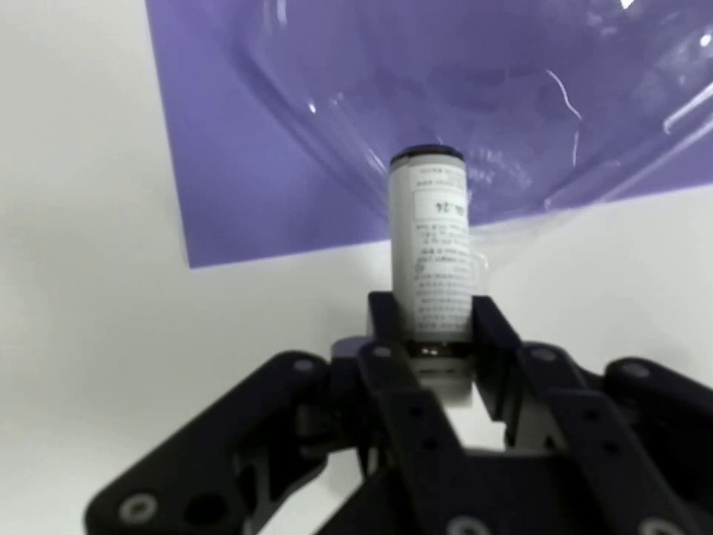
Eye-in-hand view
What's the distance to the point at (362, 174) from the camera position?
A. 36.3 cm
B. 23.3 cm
B
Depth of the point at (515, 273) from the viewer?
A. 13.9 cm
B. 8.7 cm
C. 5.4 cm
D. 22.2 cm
D
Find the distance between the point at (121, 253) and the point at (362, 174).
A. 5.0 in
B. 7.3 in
A
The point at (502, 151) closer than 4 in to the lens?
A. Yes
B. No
B
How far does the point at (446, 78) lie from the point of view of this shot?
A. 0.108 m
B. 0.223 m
B
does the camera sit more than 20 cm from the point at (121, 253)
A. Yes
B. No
A
